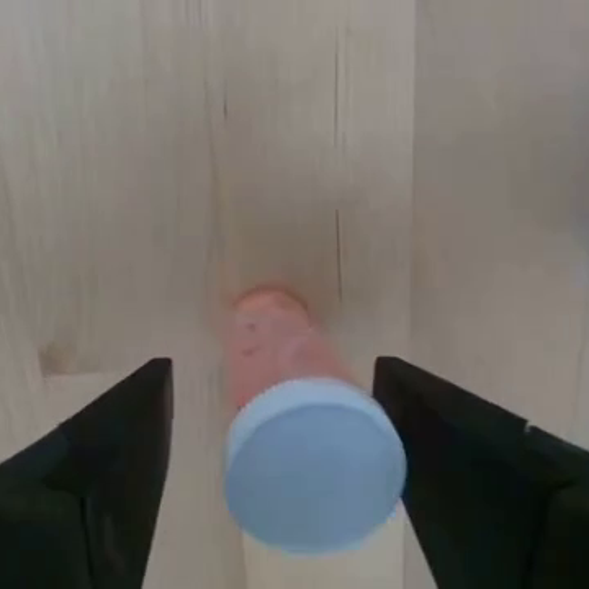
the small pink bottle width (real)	0.9 inches
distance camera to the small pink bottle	3.0 inches
